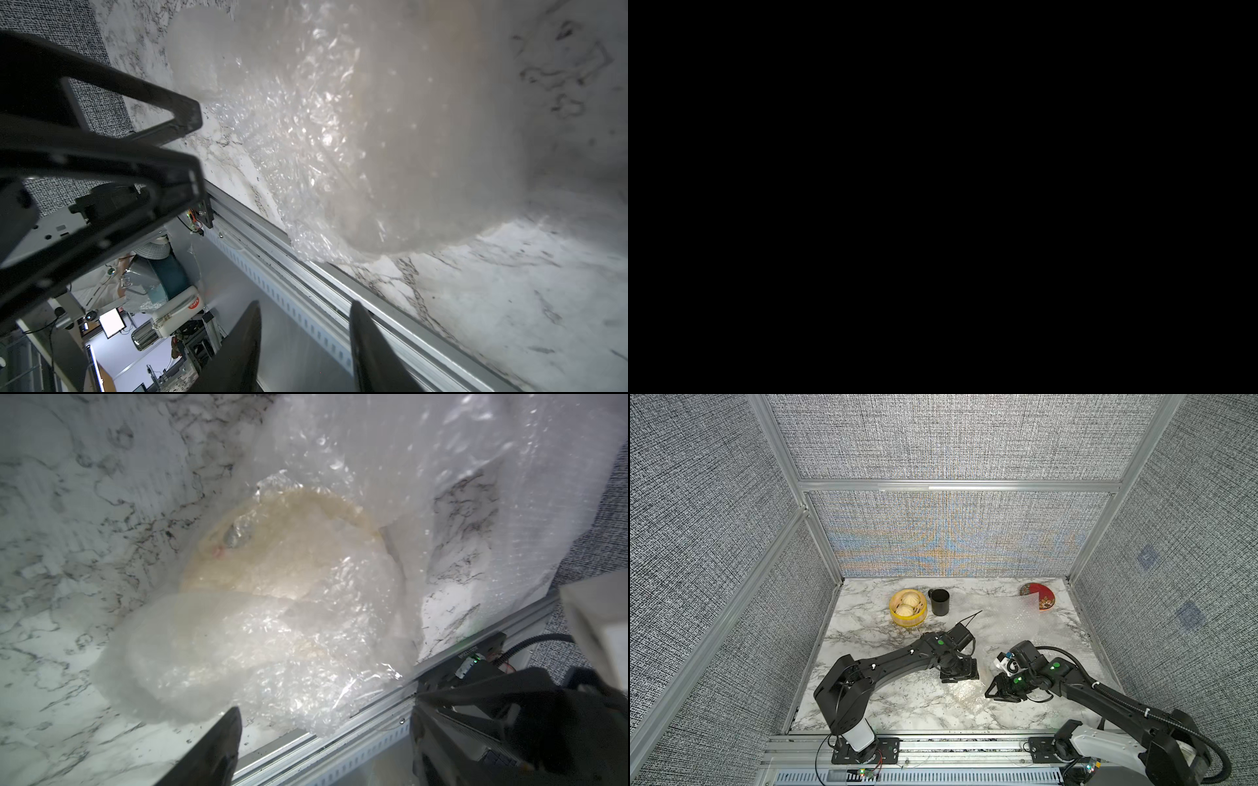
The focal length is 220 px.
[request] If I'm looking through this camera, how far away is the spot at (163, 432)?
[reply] 10.0 cm, roughly.
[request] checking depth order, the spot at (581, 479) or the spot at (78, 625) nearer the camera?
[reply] Pretty sure it's the spot at (78, 625).
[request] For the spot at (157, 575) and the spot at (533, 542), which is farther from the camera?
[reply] the spot at (533, 542)
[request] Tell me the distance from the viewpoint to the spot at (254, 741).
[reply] It's about 20.6 cm away.
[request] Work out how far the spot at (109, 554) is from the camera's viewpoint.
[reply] Maybe 10.8 cm.
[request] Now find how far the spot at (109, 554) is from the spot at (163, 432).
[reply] That's roughly 6.1 cm.
